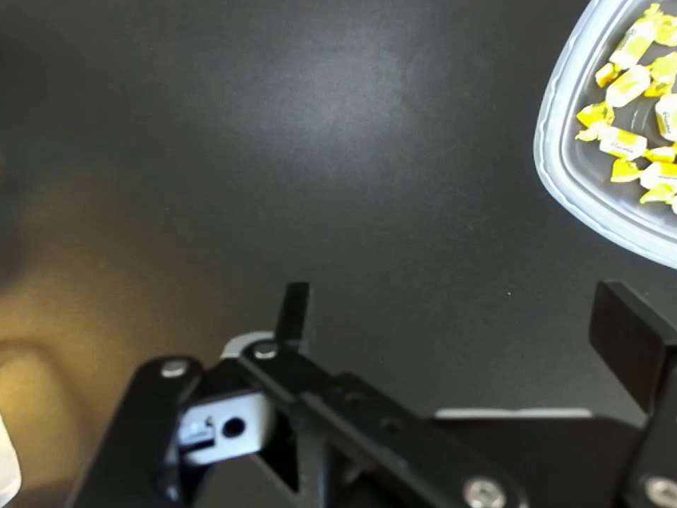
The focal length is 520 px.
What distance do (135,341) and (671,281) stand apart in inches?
16.82

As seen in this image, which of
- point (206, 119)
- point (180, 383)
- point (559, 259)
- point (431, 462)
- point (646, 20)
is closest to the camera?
point (431, 462)

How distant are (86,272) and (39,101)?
15.3cm

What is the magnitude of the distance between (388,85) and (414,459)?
0.329 meters

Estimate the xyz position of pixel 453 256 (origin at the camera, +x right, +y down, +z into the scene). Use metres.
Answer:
(0.084, 0.002, 0.372)

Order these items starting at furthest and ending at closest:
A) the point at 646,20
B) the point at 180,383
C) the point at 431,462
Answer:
the point at 646,20 → the point at 180,383 → the point at 431,462

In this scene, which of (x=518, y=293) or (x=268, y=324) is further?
(x=268, y=324)

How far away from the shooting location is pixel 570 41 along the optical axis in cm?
28.3

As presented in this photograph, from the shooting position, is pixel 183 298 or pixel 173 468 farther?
pixel 183 298

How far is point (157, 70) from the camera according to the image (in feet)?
1.380

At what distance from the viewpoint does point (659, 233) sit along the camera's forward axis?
0.290 m

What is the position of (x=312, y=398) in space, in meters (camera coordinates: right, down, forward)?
(-0.005, 0.026, 0.092)

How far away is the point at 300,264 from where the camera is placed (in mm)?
411

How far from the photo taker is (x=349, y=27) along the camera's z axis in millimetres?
368

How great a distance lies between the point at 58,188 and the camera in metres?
0.469

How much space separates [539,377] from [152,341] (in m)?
0.325

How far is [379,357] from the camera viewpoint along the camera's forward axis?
1.323 feet

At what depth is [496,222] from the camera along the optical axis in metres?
0.359

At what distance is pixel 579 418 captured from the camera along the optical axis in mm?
96

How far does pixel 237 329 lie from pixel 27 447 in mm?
280

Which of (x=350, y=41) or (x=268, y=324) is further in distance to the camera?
(x=268, y=324)

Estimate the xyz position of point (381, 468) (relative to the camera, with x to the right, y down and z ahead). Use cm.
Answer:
(0.6, 3.2, 7.8)

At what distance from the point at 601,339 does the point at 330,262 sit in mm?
265
